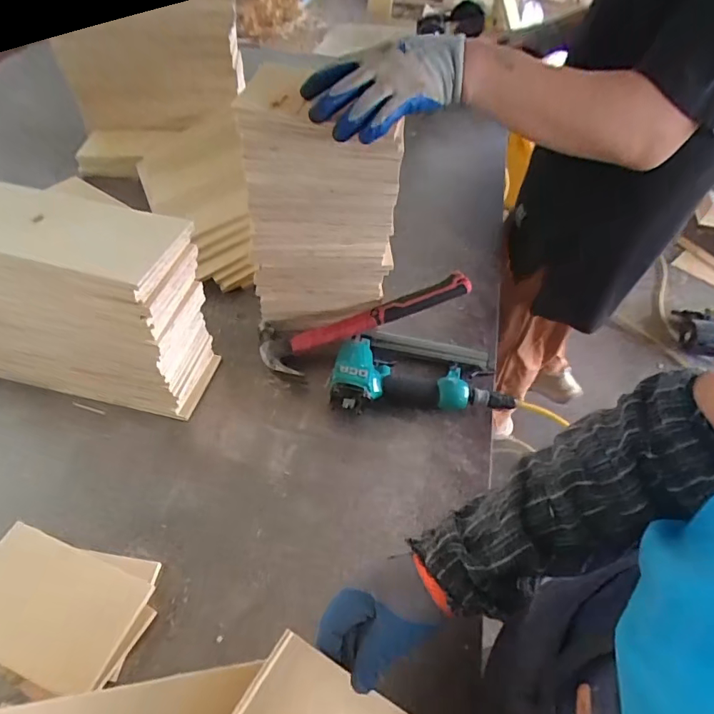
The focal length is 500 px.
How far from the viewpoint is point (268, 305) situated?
75.9cm

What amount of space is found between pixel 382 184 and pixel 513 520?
414 mm

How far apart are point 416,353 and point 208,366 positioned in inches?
12.32

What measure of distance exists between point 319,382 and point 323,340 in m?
0.064

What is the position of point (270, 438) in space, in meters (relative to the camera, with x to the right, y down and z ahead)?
(-0.118, 0.110, 0.676)

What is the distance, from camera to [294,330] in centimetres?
79.7

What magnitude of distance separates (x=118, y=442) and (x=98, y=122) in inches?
41.36

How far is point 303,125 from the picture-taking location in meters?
0.560

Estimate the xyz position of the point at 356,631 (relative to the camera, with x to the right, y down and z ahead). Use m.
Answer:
(0.000, 0.239, 0.433)

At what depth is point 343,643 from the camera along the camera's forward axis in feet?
1.411

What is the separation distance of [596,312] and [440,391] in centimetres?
48.8

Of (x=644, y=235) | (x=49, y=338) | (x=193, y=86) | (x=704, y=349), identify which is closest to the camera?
(x=49, y=338)

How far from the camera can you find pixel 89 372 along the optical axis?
0.667m

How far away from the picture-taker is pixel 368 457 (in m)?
0.669

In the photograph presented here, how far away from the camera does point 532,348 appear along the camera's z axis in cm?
120.5

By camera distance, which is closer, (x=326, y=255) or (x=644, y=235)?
(x=326, y=255)

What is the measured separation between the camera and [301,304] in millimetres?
761

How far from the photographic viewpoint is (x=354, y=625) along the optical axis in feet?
1.406

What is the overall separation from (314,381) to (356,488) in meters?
0.180

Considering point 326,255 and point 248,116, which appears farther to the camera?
point 326,255

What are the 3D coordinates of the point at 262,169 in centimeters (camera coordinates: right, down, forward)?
(-11.3, -22.4, 59.5)

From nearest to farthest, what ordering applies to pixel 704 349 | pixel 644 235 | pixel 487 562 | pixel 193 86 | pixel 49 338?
pixel 487 562, pixel 49 338, pixel 644 235, pixel 193 86, pixel 704 349
